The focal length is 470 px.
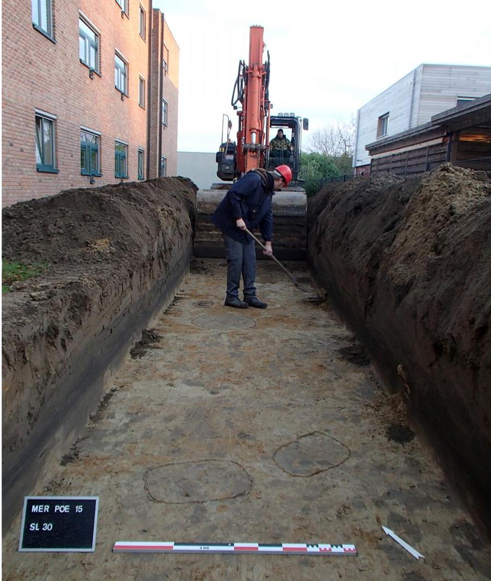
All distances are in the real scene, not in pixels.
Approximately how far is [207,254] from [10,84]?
4917 millimetres

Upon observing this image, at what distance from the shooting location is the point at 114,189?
6.02 metres

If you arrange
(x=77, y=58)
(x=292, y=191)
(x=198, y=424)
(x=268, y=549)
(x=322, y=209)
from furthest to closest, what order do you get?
(x=77, y=58), (x=292, y=191), (x=322, y=209), (x=198, y=424), (x=268, y=549)

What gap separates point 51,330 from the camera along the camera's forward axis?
2.49m

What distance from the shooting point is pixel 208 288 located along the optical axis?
7297 millimetres

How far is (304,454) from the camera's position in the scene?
276 cm

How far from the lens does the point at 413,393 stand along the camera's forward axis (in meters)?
3.04

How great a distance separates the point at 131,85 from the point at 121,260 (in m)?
16.0

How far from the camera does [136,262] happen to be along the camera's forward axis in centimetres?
435

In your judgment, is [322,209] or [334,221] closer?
[334,221]

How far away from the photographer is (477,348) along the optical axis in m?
2.26

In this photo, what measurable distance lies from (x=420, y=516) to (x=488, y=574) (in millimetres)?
374

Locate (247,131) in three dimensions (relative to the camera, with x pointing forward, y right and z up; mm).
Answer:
(10086, 53, 3407)

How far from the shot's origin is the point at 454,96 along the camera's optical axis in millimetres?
22906

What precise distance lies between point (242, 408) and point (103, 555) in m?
1.47

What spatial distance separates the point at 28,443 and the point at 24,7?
9.80 metres

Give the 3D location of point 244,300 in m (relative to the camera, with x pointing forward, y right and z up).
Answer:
(6.35, -0.02, -0.14)

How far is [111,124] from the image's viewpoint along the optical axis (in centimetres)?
1541

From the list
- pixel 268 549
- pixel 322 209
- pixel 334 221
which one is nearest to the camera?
pixel 268 549

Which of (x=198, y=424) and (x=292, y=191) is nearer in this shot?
(x=198, y=424)

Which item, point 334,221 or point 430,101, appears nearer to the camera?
point 334,221

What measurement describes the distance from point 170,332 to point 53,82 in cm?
849

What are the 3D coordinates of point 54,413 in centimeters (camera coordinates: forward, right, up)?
(248, -101, -65)
